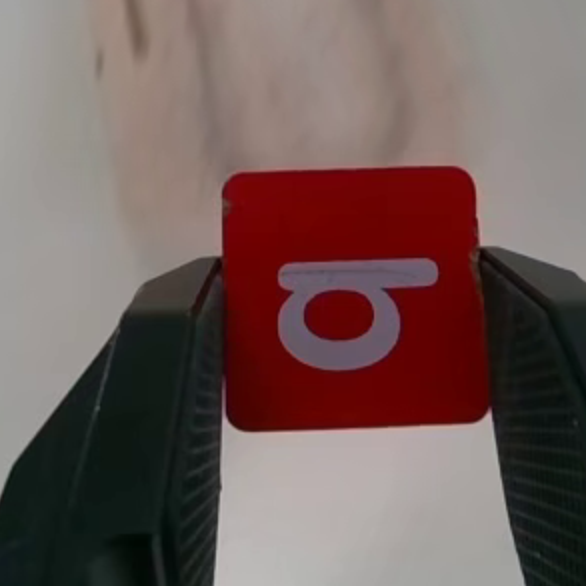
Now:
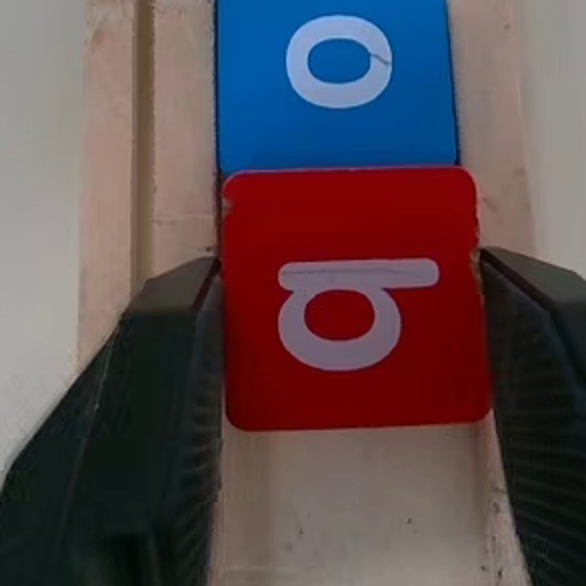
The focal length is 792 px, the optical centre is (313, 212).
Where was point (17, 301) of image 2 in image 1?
out of view
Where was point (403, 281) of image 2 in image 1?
moved
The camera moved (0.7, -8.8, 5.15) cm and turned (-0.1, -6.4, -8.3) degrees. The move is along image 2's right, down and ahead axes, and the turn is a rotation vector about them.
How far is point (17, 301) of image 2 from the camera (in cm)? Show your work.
Same point in image 1: out of view, so can't triangulate
Estimated depth ≈ 11.5 cm
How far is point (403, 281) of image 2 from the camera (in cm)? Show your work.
Same point in image 1: it moved, so can't triangulate
Estimated depth ≈ 9.7 cm
